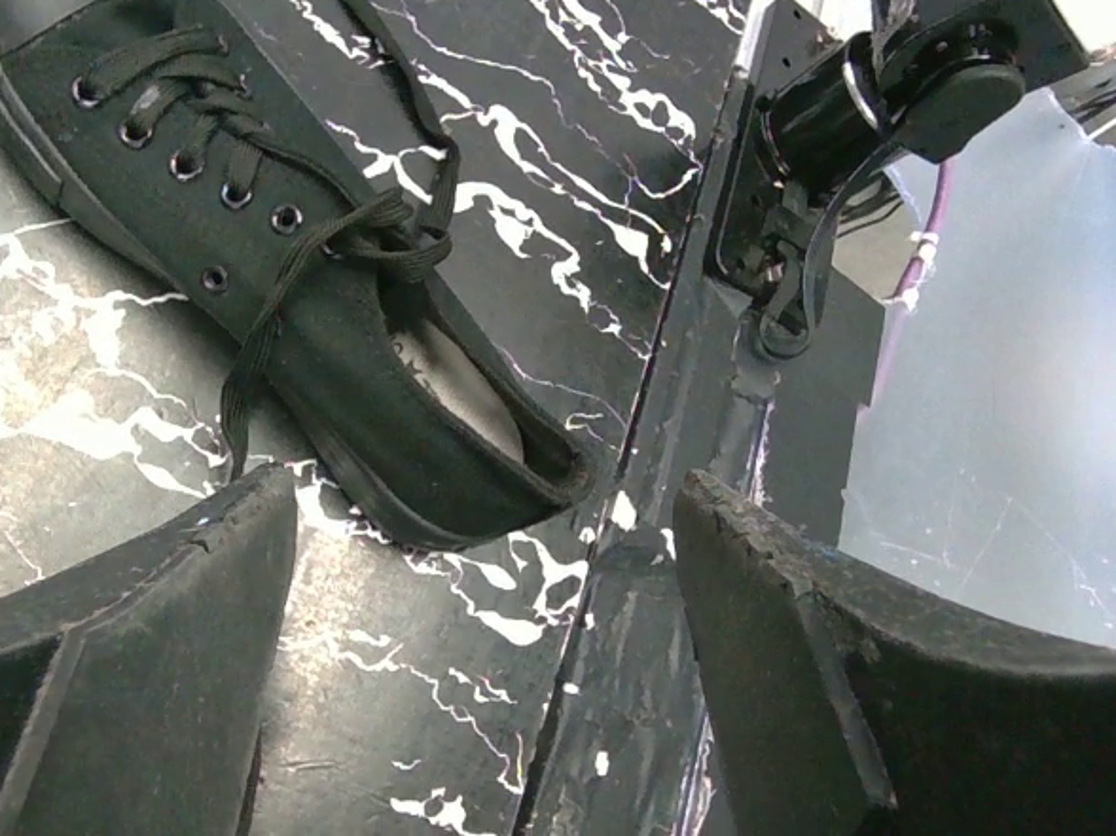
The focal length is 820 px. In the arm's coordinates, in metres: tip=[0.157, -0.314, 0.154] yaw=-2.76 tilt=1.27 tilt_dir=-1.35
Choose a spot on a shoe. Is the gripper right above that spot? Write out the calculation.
Shoe: pixel (165, 139)
Going straight down, the gripper lands at: (293, 573)
Offset right in the image: about -0.060 m
Offset up in the image: about 0.114 m
Image right, in the arm's axes = (cos(yaw), sin(yaw)) = (cos(-2.76), sin(-2.76)) = (-0.928, -0.372)
Image up, in the arm's axes = (-sin(yaw), cos(yaw)) = (0.372, -0.928)
Move = offset right * image right + offset up * image up = -0.060 * (-0.928, -0.372) + 0.114 * (0.372, -0.928) = (0.098, -0.083) m
Target = tip + move = (0.157, -0.314) + (0.098, -0.083) = (0.255, -0.397) m
Length of the move = sqrt(0.098^2 + (-0.083)^2) = 0.128 m
Lined up (within 0.02 m)? 0.128 >= 0.02, so no
